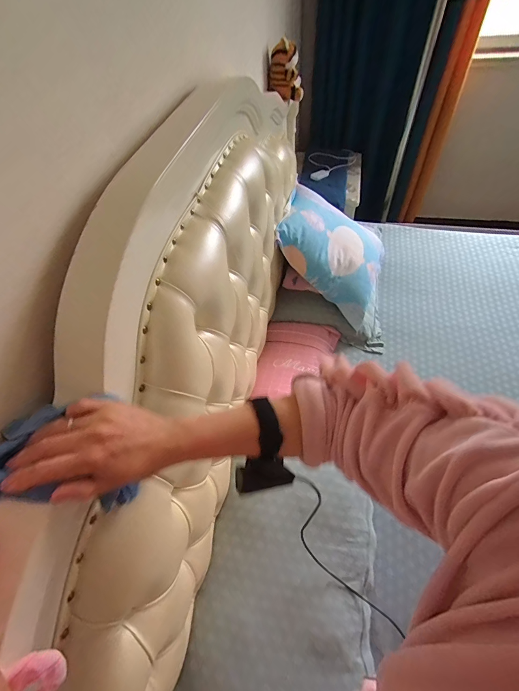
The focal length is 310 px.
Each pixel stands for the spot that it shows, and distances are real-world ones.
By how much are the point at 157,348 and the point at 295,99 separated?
1.150 m

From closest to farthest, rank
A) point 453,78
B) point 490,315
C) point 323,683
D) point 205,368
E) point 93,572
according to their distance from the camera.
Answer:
point 93,572, point 205,368, point 323,683, point 490,315, point 453,78

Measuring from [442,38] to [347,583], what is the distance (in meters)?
2.169

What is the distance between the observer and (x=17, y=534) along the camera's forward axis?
0.938 feet

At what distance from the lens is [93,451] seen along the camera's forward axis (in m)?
0.299

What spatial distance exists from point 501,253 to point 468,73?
3.024ft

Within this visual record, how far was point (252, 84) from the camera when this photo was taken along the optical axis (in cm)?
70.1

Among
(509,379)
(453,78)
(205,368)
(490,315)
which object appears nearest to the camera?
(205,368)

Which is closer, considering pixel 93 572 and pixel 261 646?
pixel 93 572

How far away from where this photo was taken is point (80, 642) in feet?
1.252

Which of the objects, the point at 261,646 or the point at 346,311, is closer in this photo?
the point at 261,646

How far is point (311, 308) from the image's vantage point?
119.6 centimetres

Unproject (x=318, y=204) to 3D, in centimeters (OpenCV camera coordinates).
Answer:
(22.4, -53.2, 118.1)

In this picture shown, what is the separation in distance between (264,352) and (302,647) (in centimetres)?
76.2

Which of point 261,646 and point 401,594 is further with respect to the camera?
point 401,594

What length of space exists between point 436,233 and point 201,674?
1.793 metres

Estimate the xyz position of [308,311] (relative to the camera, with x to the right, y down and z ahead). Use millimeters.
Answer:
(187, -130, 1200)

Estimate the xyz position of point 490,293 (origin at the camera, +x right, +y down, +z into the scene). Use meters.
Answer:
(0.952, -0.214, 1.293)

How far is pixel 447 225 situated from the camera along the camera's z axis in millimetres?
2149

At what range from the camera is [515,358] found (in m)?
1.109

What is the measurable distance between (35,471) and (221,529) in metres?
0.622

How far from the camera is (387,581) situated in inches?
31.36

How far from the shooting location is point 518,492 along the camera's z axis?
19.4 cm
